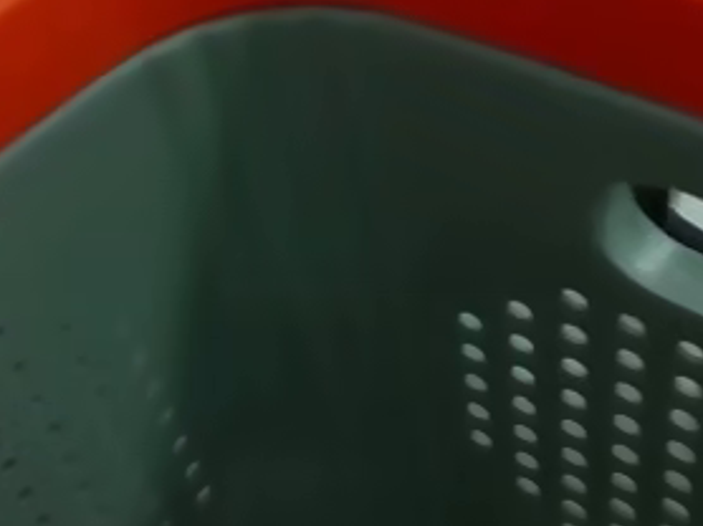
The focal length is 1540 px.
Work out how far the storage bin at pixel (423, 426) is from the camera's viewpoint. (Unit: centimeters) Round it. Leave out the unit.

32

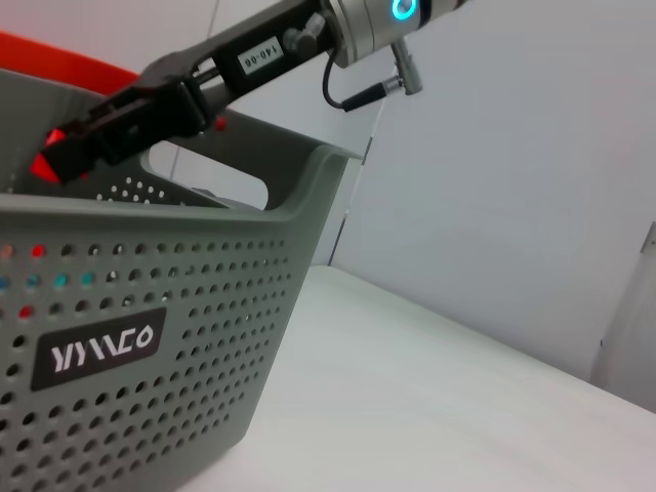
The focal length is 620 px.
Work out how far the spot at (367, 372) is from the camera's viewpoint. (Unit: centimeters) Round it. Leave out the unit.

59

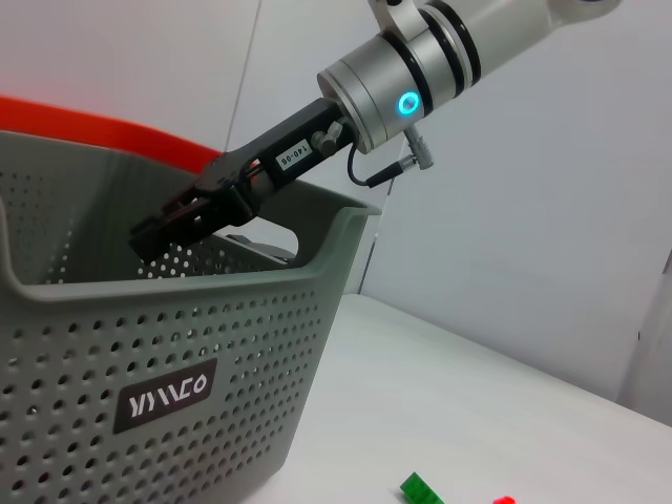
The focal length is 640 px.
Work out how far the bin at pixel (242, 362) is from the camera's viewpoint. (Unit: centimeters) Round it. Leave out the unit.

33

